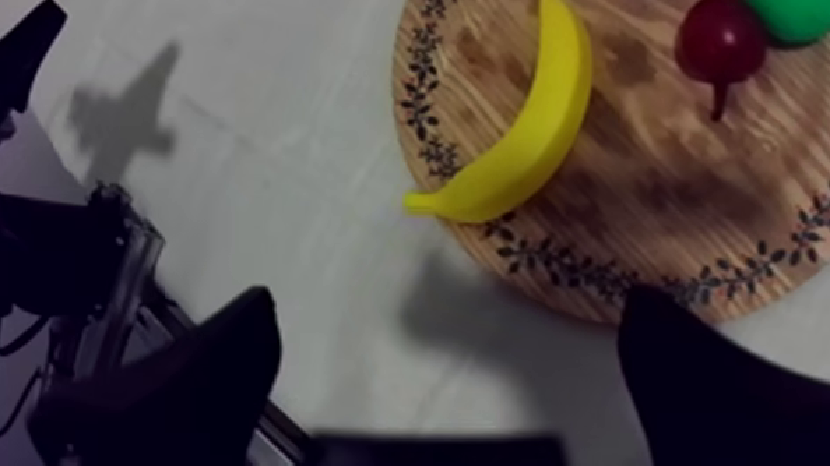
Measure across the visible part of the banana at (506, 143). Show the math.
True size ≈ 12.7 cm
Edge pixels: (455, 220), (586, 27)
Size in pixels = √((586 − 455)² + (220 − 27)²) = 233 px
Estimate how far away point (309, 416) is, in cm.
33.0
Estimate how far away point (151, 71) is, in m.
0.43
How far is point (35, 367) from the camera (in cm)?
43.7
